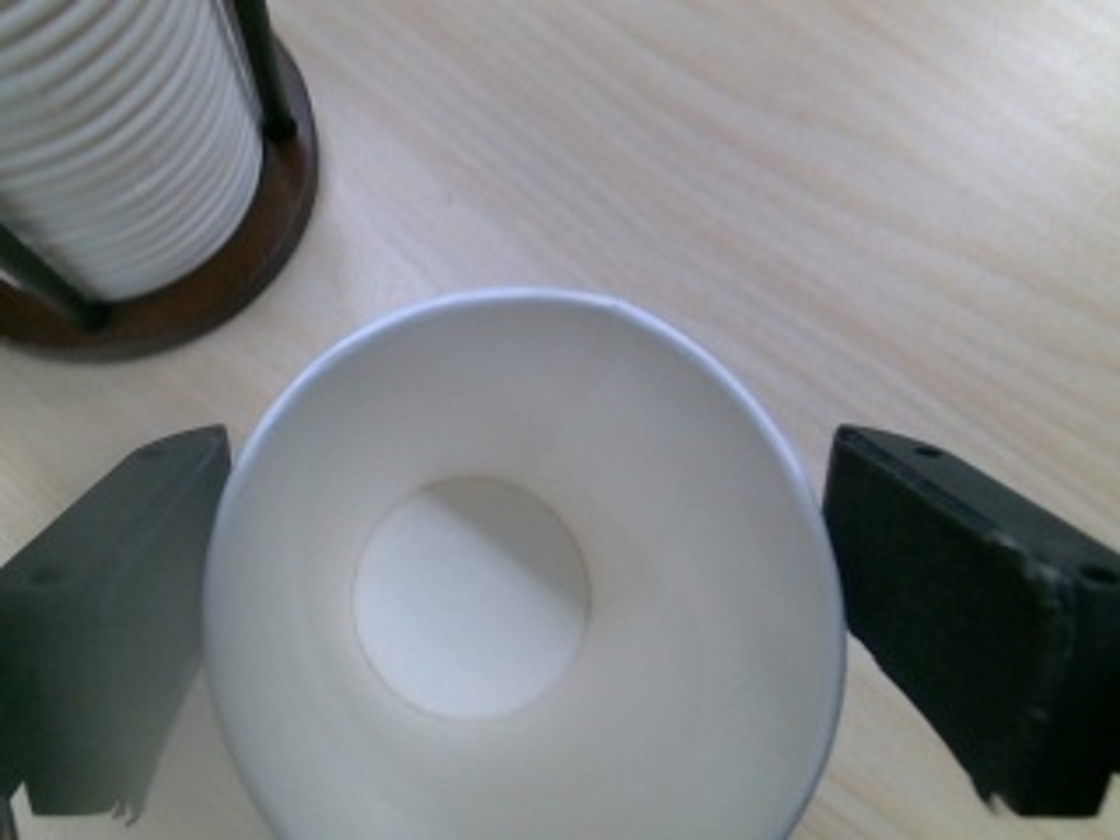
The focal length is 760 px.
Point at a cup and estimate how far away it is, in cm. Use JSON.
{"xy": [526, 603], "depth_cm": 17.1}
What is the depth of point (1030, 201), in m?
0.21
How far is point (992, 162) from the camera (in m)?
0.21
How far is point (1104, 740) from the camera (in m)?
0.06
